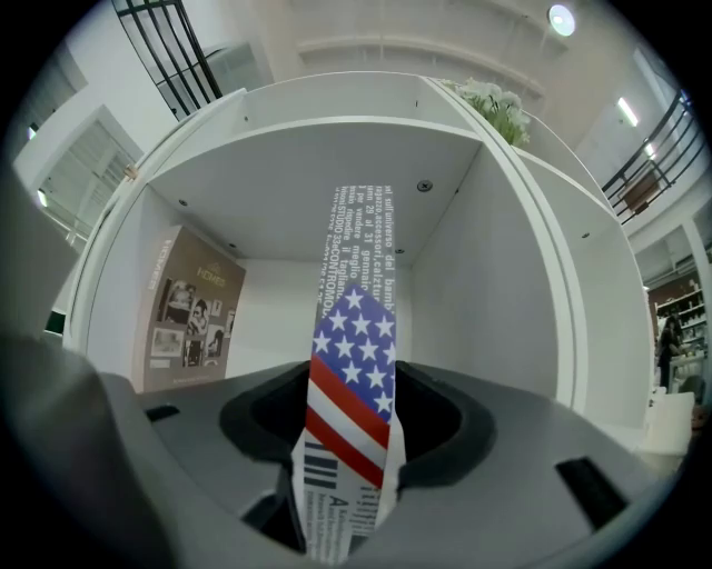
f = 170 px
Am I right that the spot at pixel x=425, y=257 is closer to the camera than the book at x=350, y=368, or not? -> no
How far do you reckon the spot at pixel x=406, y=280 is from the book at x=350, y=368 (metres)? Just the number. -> 0.251
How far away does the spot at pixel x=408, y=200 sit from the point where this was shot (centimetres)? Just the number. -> 16.1
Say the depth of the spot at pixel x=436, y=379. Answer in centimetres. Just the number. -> 6.3
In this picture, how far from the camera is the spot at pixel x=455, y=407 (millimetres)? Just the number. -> 44
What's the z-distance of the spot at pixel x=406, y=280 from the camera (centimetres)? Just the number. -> 29.5
